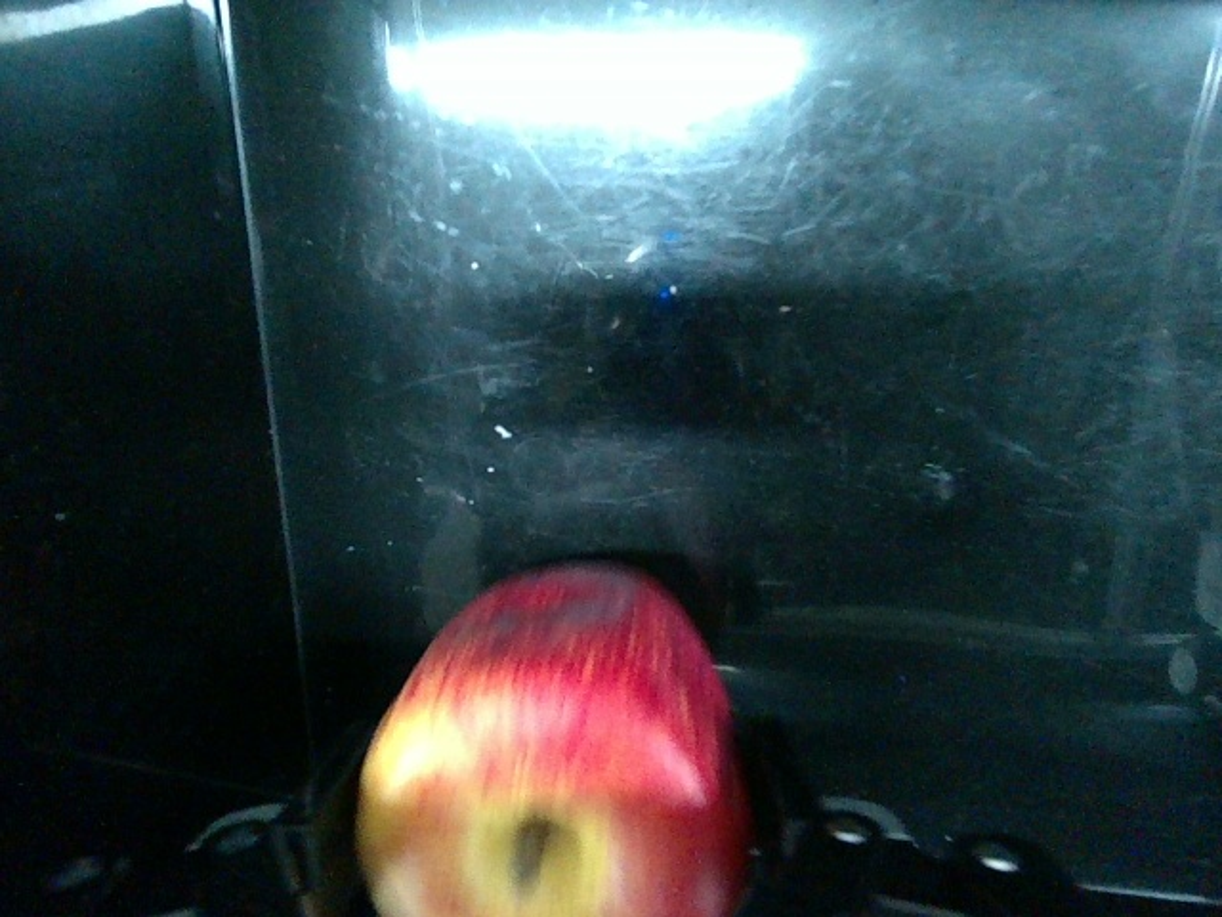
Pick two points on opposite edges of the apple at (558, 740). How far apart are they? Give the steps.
True span ~ 6.3 cm
Endpoints: (373, 740), (734, 740)
Span in pixels = 734 - 373 = 361 px
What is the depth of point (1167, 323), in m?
0.14
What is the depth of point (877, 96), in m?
0.13
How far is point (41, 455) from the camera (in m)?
0.17
